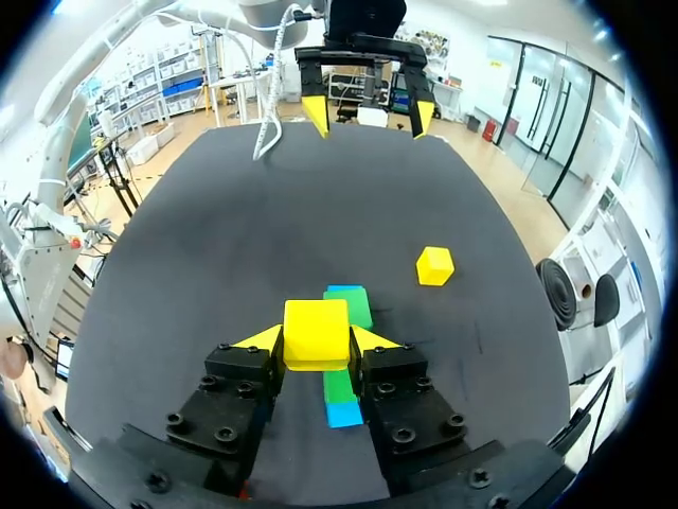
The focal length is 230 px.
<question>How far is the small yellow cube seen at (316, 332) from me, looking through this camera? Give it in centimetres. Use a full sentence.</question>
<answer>The range from the camera to the small yellow cube seen at (316, 332) is 10.0 cm.</answer>
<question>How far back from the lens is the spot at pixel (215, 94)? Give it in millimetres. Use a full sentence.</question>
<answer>In this image, the depth of the spot at pixel (215, 94) is roughly 1608 mm.</answer>
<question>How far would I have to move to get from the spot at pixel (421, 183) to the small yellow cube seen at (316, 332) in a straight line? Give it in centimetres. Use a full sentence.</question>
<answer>The Euclidean distance from the spot at pixel (421, 183) to the small yellow cube seen at (316, 332) measures 34.2 cm.</answer>
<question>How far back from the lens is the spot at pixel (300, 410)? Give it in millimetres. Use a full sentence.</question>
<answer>In camera coordinates, the spot at pixel (300, 410) has a depth of 143 mm.</answer>
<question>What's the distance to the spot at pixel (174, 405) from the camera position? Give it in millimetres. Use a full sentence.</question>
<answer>The spot at pixel (174, 405) lies at roughly 127 mm from the camera.</answer>
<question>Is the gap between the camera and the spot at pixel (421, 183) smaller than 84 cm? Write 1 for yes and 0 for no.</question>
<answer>1</answer>
